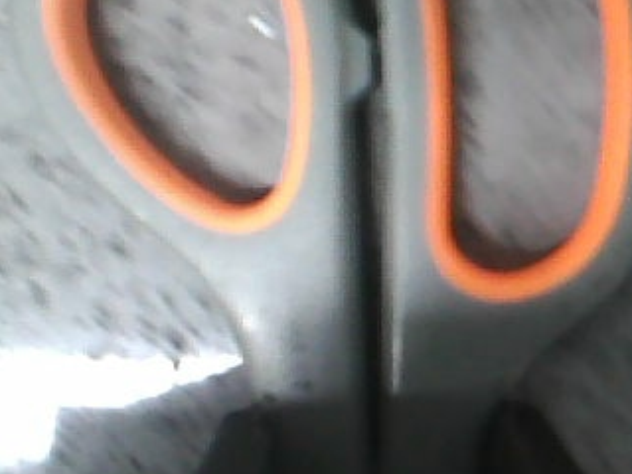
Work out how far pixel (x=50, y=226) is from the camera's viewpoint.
5 inches.

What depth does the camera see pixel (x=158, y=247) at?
5 inches.

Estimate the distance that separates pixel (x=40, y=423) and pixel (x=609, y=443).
3 inches.

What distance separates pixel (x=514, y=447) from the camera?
4 inches.

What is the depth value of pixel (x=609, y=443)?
5 inches.

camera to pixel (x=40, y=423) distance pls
5 inches.

